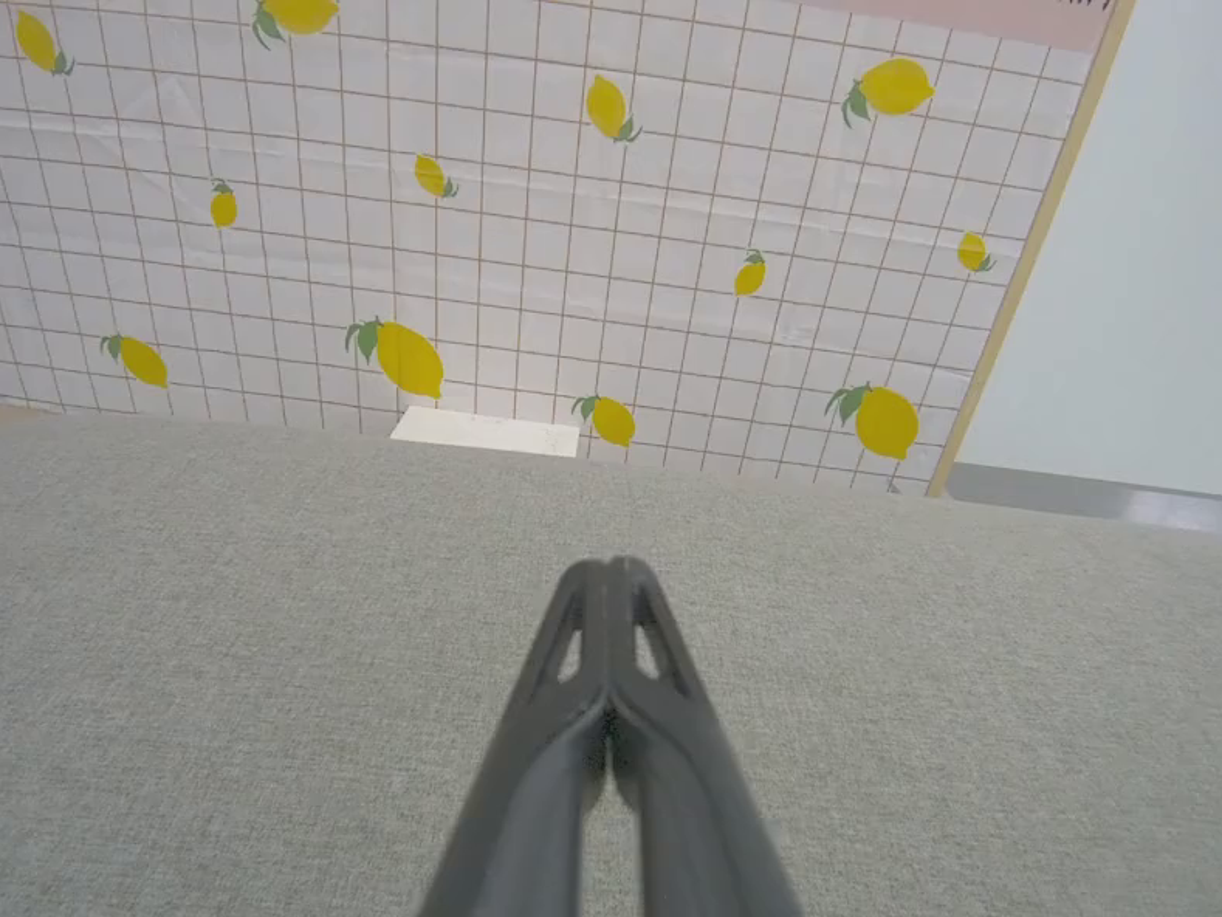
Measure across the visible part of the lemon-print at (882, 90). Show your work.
Actual size ~ 8.3 cm
Opposite edges: (844, 104), (926, 76)
Size in the image = sqrt((926 - 844)**2 + (104 - 76)**2) = 87 px
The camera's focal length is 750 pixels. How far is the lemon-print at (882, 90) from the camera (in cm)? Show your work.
Distance = focal length * actual size / size in the image = 750 * 8.3 / 87 = 71.6 cm
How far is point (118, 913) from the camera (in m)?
0.20
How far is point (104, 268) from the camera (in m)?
0.90
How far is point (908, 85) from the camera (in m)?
0.74
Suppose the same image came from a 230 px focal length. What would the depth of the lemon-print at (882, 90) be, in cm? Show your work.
Distance = focal length * actual size / size in the image = 230 * 8.3 / 87 = 21.9 cm
